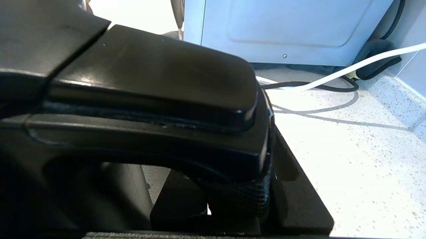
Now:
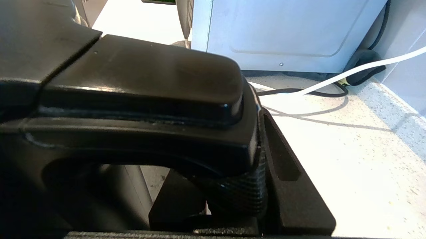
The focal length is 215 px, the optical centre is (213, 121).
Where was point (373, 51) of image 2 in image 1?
[387, 41]
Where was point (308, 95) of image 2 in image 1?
[314, 89]
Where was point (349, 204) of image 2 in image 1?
[367, 216]
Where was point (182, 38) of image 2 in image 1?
[175, 28]
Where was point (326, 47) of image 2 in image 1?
[335, 37]
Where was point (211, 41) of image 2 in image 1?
[206, 31]
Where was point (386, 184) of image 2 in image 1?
[408, 192]
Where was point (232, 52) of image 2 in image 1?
[229, 41]
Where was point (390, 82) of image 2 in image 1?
[407, 75]
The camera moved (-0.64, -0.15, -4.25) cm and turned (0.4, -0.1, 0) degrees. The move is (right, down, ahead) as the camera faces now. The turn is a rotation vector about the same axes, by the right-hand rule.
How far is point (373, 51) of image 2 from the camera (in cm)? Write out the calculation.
In image 1: (387, 41)
Lens distortion: small
Without the rotation = (387, 41) rotated by (-0.4, 0.1, 0) degrees = (387, 43)
Shift in x = 387 - 373 = 14 px
Pixels from centre = 387 - 213 = 174 px
Depth = (focal length · move right - pixels from centre · move ahead) / shift = (215 · (-0.64) - 174 · (-4.25)) / 14 = (-137.6 - (-739.5)) / 14 = 601.9 / 14 = 43.0 cm
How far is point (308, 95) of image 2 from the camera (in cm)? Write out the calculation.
In image 1: (314, 89)
Lens distortion: small
Without the rotation = (314, 89) rotated by (-0.4, 0.1, 0) degrees = (314, 91)
Shift in x = 314 - 308 = 6 px, too small to triangulate
Depth ≈ 43.8 cm
